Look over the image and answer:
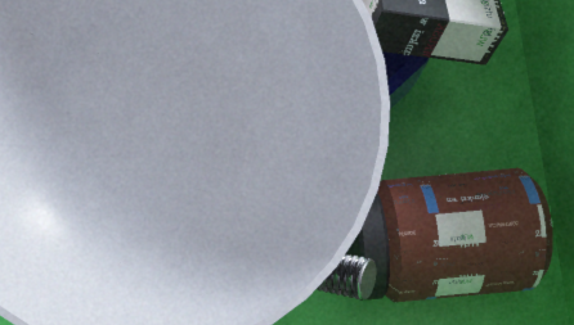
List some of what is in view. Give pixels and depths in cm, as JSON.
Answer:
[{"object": "bowl", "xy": [143, 123], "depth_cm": 33.5}, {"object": "jar", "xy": [457, 235], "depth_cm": 38.7}]

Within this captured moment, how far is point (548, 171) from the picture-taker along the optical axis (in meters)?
0.461

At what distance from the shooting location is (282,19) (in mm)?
320

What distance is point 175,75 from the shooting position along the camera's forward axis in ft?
1.105

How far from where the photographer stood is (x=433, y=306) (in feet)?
1.457

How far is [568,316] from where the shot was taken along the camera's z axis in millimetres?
446

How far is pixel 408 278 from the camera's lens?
0.389 metres

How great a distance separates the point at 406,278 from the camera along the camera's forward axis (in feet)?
1.277
